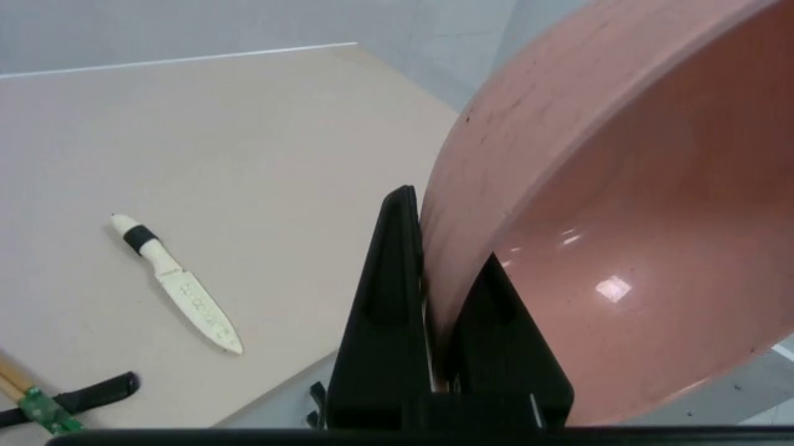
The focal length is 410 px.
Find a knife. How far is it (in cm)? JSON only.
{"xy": [174, 291], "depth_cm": 35.5}
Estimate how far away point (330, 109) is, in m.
0.656
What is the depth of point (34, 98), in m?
0.501
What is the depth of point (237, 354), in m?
0.336
